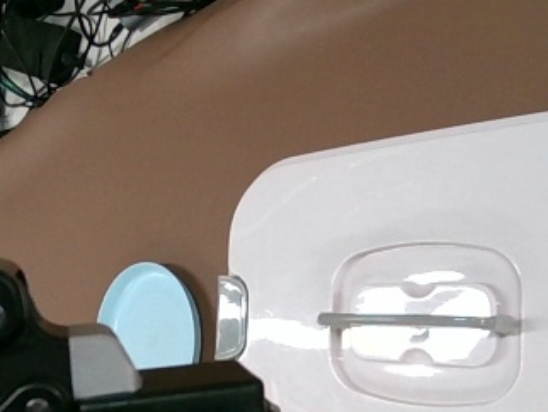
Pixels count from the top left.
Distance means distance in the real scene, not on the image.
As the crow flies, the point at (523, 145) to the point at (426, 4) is 27.6 centimeters.
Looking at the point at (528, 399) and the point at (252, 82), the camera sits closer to the point at (528, 399).
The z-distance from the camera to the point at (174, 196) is 78.2 centimeters.
